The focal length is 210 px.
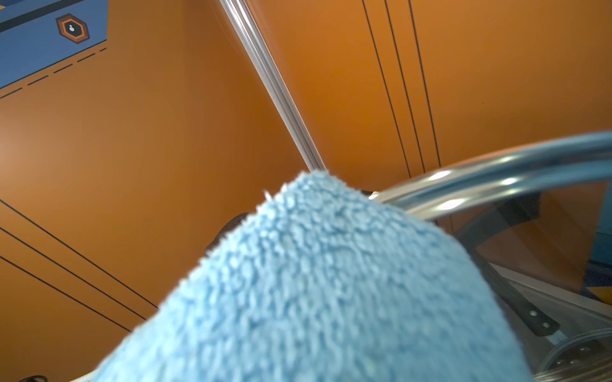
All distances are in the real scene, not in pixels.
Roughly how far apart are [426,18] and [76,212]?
74.9cm

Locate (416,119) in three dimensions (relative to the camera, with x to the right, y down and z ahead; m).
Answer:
(0.235, -0.126, 0.428)

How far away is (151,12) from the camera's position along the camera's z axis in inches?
19.23

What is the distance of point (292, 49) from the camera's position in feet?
1.79

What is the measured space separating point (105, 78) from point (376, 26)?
561 mm

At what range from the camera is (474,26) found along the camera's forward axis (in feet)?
0.94

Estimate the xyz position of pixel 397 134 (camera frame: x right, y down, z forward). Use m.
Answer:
(0.221, -0.110, 0.481)

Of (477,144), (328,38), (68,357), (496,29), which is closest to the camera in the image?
(496,29)

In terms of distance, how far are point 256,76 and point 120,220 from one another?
19.88 inches

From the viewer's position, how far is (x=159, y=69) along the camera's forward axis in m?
0.51

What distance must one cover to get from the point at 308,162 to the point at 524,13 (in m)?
0.59

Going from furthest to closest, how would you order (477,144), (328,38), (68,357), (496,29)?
(68,357) → (328,38) → (477,144) → (496,29)

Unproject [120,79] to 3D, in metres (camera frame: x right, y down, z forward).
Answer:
(-0.397, -0.222, 0.474)

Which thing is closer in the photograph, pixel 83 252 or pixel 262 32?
pixel 83 252

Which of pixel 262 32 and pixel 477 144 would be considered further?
pixel 262 32

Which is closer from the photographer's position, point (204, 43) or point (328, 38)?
point (328, 38)

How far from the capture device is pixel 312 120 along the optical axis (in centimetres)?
67.2

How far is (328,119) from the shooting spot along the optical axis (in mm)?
617

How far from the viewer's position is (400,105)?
1.425ft

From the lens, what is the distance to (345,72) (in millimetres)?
477

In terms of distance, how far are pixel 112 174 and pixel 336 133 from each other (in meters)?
0.57

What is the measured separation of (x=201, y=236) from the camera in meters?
0.62

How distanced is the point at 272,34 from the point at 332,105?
23.4 cm
